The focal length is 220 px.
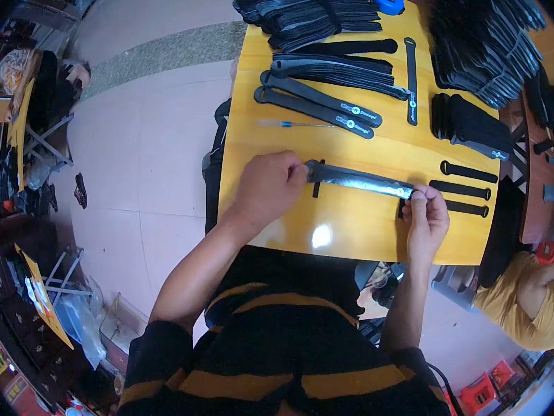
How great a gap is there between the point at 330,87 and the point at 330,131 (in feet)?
0.248

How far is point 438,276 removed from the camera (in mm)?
793

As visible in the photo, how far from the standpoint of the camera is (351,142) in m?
0.317

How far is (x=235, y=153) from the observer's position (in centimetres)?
33.6

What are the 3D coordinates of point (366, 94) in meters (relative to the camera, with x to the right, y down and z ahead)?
(0.148, -0.189, 0.301)

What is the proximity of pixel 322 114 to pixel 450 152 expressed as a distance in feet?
0.840

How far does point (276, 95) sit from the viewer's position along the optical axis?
0.311 m

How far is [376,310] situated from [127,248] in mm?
1226

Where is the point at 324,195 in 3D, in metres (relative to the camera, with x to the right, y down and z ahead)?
(0.076, -0.020, 0.343)

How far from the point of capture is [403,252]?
0.336m

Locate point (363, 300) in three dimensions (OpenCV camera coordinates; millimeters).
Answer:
(298, 319, 653)

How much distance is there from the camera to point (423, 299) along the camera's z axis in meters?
0.284

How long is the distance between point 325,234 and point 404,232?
144 mm

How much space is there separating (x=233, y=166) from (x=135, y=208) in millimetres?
855

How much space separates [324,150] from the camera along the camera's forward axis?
1.069 ft

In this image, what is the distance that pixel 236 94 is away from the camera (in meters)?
0.317

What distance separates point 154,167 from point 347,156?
86.3cm

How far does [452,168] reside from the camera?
0.305 m
